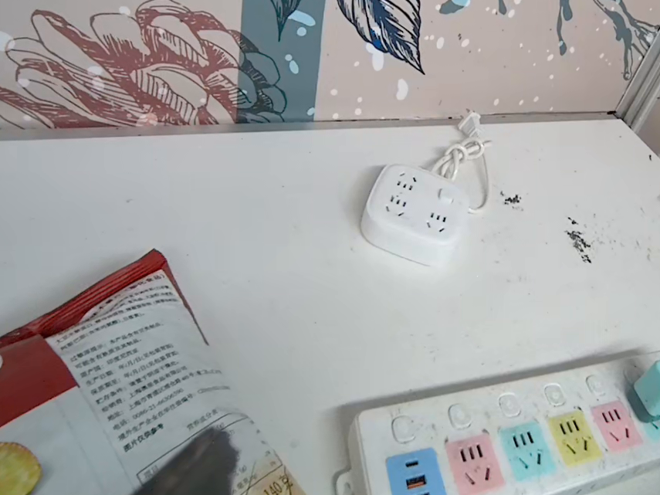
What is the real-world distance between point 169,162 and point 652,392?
46.7 centimetres

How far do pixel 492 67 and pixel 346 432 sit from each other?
498 millimetres

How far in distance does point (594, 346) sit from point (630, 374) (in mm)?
54

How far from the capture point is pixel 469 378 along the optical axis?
43.8cm

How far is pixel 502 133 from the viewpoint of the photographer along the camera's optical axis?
2.241 feet

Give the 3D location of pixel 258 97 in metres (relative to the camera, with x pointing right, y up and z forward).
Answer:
(-0.077, 0.162, 0.623)

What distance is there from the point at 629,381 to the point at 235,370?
12.30 inches

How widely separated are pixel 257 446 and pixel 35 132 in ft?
1.311

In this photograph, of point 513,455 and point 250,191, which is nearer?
point 513,455

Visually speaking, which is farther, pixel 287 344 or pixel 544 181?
pixel 544 181

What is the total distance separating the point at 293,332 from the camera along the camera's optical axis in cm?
44.8

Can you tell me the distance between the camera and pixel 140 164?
54.2 centimetres

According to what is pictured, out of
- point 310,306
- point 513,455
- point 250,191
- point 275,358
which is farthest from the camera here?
point 250,191

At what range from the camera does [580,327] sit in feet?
1.585

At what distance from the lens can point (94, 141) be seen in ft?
1.809

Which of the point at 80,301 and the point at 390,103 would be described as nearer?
the point at 80,301

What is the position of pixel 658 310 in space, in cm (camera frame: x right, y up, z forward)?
(35.4, -7.0, 51.3)

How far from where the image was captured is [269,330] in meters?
0.447

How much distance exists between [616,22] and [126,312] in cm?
71.5

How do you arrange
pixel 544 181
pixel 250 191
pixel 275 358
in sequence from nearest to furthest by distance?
1. pixel 275 358
2. pixel 250 191
3. pixel 544 181

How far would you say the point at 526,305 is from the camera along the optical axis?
49.4 cm

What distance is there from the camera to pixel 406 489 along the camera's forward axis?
350 millimetres

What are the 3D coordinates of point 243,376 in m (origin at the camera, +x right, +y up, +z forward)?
(-0.053, -0.081, 0.422)
